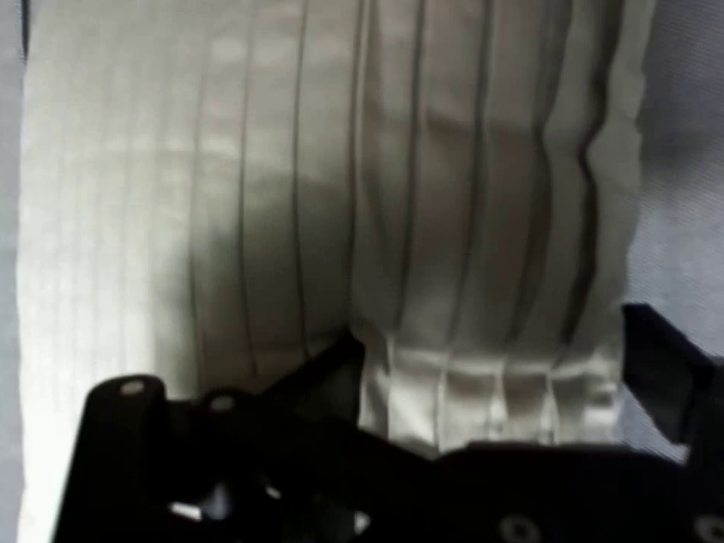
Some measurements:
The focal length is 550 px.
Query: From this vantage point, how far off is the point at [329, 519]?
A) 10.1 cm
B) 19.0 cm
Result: A
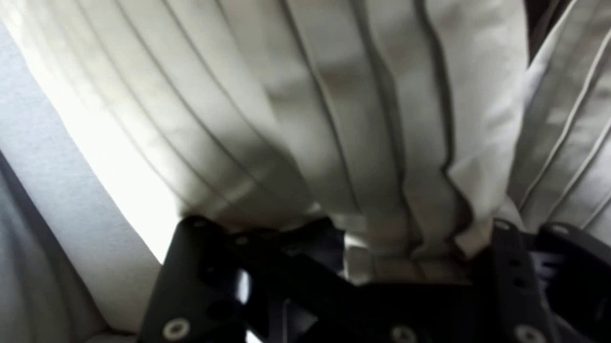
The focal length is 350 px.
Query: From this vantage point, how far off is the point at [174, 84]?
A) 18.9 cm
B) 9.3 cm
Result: B
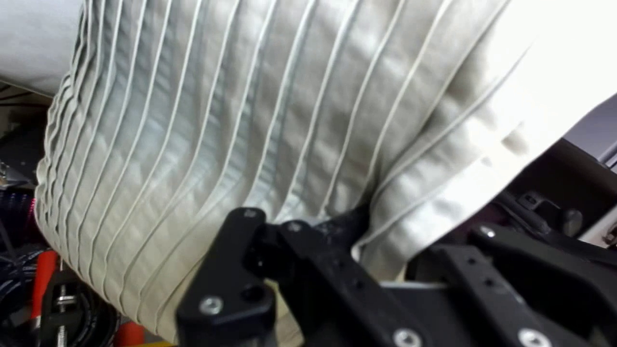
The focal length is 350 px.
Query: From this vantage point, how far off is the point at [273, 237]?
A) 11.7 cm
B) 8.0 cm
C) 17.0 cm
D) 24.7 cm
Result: A
